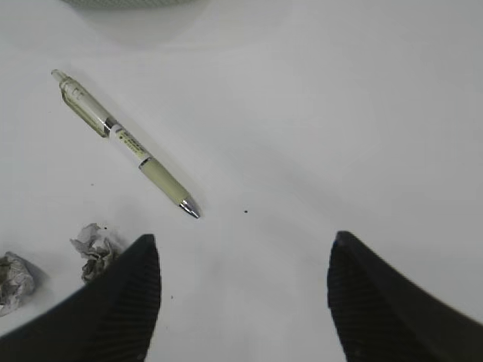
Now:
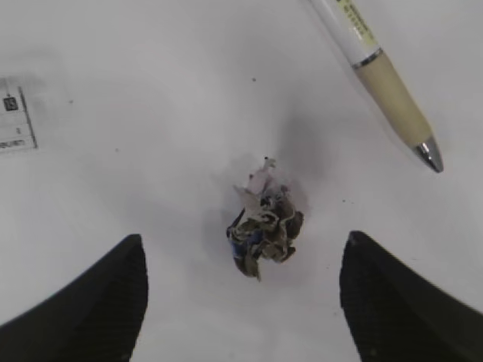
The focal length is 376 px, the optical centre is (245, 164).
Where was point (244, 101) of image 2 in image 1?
[87, 196]
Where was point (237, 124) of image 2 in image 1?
[85, 210]
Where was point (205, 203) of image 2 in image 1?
[71, 262]
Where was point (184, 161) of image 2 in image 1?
[56, 238]
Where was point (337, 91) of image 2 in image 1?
[137, 182]
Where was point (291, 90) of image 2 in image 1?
[112, 186]
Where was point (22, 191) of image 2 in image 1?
out of view
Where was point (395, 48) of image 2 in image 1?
[163, 156]
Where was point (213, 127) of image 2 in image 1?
[71, 214]
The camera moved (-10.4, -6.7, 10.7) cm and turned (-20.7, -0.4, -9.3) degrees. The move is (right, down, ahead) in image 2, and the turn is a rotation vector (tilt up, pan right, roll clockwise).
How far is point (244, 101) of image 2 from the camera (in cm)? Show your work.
Match in image 1: (87, 196)
Lens distortion: small
Corrected for the turn = (87, 196) rotated by (20.7, 0.4, 9.3) degrees = (91, 30)
Parallax in x = 91 - 244 = -153 px
Pixels from centre = 91 - 245 = -154 px
Depth = (focal length * move right - pixels from centre * move ahead) / parallax = (376 * (-10.4) - (-154) * 10.7) / (-153) = (-3910.4 - (-1647.8)) / (-153) = -2262.6 / (-153) = 14.8 cm
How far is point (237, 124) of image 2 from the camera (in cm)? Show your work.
Match in image 1: (85, 210)
Lens distortion: small
Corrected for the turn = (85, 210) rotated by (20.7, 0.4, 9.3) degrees = (88, 45)
Parallax in x = 88 - 237 = -149 px
Pixels from centre = 88 - 245 = -157 px
Depth = (focal length * move right - pixels from centre * move ahead) / parallax = (376 * (-10.4) - (-157) * 10.7) / (-149) = (-3910.4 - (-1679.9)) / (-149) = -2230.5 / (-149) = 15.0 cm
